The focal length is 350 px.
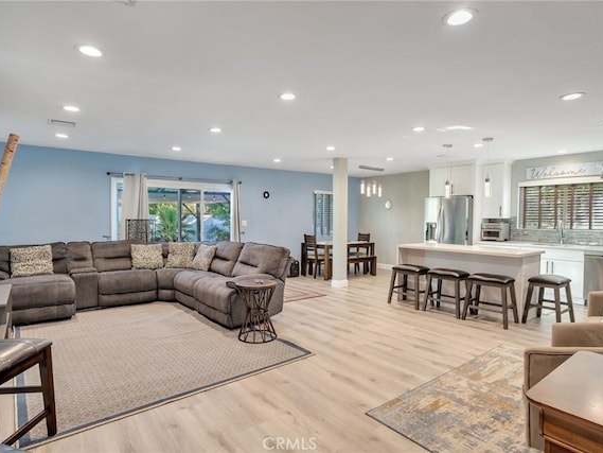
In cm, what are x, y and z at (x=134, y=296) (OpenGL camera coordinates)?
(-253, -106, -536)

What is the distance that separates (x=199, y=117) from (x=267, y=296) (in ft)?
7.25

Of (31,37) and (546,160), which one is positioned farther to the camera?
(546,160)

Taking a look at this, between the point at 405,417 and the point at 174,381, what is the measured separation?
1.79 m

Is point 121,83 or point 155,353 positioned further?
point 155,353

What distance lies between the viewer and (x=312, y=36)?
2125mm

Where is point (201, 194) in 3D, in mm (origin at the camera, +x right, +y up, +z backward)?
(-2096, 669, -7466)

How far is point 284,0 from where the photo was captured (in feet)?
5.79

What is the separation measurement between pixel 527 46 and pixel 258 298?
336 cm

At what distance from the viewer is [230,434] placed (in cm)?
220

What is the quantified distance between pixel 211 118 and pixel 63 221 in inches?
147

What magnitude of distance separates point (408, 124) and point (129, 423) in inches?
153

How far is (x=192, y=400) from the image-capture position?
2593 millimetres

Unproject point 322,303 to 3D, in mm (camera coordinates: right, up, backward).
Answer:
(327, -1194, -5481)

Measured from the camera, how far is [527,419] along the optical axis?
197 cm

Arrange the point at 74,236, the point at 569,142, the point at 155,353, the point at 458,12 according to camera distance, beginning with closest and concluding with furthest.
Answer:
the point at 458,12 → the point at 155,353 → the point at 569,142 → the point at 74,236

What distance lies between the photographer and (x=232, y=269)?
529 centimetres

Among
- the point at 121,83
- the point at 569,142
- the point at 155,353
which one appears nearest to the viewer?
the point at 121,83

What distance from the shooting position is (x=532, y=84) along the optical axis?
285cm

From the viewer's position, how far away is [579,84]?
9.30ft

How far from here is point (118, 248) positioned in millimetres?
5781

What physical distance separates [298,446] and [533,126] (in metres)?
4.25

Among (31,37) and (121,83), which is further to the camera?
(121,83)
